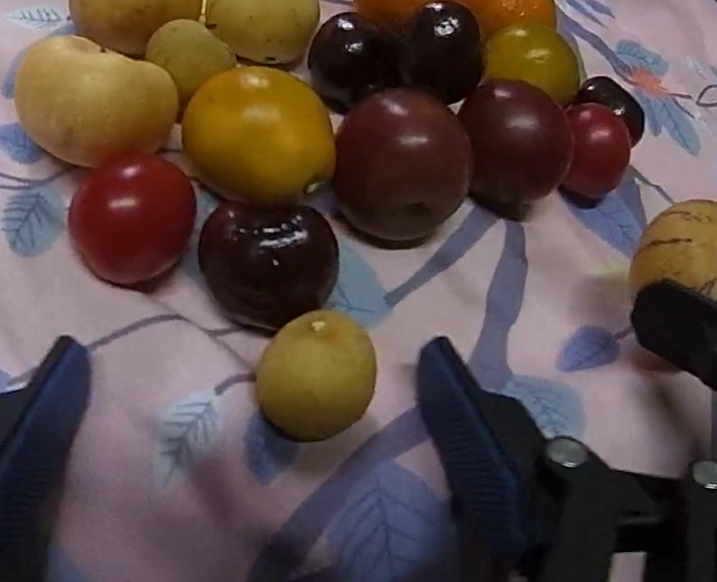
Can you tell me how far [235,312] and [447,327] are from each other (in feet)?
0.187

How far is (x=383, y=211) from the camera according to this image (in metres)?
0.138

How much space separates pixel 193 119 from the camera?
0.403 ft

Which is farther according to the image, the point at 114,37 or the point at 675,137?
the point at 675,137

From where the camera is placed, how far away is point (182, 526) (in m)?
0.095

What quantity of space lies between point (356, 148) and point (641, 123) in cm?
14.0

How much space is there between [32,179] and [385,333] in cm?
10.4

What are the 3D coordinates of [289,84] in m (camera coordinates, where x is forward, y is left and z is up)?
(0.129, 0.017, 0.052)

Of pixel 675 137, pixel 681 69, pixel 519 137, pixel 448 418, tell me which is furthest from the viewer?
pixel 681 69

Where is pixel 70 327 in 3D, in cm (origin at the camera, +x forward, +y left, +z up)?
(11.3, 6.6, -1.0)

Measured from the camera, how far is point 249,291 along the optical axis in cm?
11.7

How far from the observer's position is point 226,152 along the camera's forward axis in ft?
0.398

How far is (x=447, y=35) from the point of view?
0.141 metres

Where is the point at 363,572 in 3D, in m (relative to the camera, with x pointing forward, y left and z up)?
(0.096, -0.003, -0.055)

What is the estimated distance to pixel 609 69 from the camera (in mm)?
237

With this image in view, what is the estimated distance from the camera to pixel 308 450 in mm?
110

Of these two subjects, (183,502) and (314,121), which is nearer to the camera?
(183,502)

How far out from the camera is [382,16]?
0.565 feet

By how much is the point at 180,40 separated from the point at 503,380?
129 mm

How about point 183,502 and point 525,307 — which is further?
point 525,307

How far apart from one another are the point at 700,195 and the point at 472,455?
196 mm

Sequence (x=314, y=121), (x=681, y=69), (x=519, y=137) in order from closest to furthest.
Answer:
(x=314, y=121) → (x=519, y=137) → (x=681, y=69)

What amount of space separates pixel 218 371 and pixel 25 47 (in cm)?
12.8
